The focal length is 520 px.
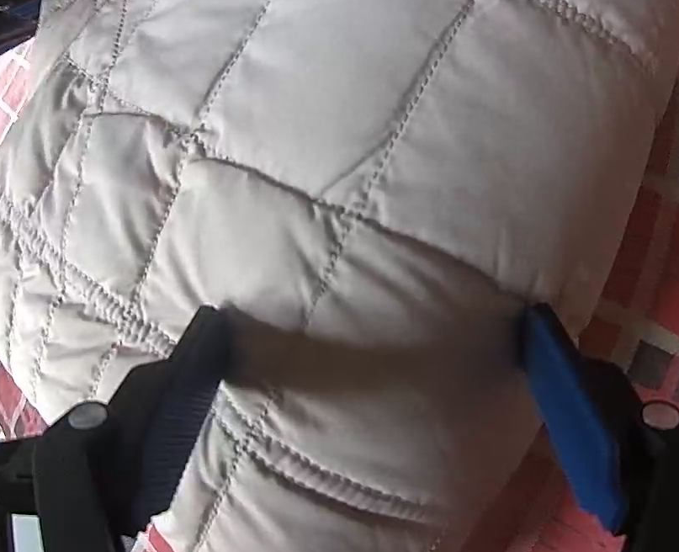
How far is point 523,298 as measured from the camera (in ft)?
0.351

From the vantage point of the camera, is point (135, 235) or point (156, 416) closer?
point (156, 416)

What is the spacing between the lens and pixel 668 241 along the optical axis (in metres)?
0.155

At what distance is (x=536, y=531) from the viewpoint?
151mm

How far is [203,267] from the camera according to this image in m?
0.121

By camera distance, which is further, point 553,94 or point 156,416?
point 553,94

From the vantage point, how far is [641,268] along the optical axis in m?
0.158

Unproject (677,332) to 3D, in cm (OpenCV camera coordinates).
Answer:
(11.3, 2.4, 14.7)

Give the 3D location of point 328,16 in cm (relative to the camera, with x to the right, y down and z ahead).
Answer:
(-0.3, -6.5, 11.8)

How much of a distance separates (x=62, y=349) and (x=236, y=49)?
10.4 centimetres

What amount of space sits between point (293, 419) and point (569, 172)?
0.266 ft

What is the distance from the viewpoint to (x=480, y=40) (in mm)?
105

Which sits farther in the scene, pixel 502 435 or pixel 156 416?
pixel 502 435

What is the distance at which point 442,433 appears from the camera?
0.107m

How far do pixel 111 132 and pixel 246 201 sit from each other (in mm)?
62

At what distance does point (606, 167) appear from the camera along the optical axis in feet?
0.353

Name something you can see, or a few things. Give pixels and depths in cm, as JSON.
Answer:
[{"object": "jacket", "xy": [358, 39], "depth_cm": 11.3}]

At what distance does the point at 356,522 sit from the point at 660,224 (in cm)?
14.1
